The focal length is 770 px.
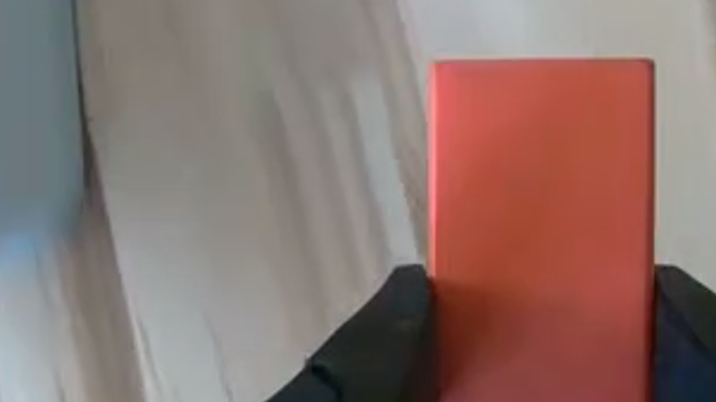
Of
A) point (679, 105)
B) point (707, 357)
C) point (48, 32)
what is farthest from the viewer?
point (48, 32)

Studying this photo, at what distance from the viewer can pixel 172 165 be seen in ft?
0.77

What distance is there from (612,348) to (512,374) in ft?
0.04

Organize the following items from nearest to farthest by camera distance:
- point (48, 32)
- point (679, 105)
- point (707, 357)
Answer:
point (707, 357) → point (679, 105) → point (48, 32)

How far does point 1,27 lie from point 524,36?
13.6 centimetres

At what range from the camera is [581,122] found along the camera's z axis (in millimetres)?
95

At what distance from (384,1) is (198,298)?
4.01 inches

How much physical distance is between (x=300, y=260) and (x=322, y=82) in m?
0.05

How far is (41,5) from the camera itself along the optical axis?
0.23 m

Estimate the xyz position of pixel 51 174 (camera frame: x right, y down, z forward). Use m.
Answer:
(-0.083, -0.007, 0.224)

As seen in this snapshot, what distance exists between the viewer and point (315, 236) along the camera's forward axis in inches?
8.93

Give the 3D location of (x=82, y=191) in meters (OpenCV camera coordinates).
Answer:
(-0.079, -0.003, 0.239)

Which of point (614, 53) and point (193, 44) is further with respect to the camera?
point (193, 44)

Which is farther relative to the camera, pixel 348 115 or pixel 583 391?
pixel 348 115

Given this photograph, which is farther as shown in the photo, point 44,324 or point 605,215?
point 44,324

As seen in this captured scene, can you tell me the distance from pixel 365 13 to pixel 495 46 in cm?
3.9

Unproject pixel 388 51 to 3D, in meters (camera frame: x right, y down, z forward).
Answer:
(0.010, -0.043, 0.223)

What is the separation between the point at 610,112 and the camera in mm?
94

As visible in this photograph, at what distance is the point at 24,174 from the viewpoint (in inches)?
8.43

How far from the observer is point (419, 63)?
22.1 cm

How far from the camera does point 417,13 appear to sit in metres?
0.22

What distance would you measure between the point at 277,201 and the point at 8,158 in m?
0.07

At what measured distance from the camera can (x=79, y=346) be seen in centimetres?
24.2
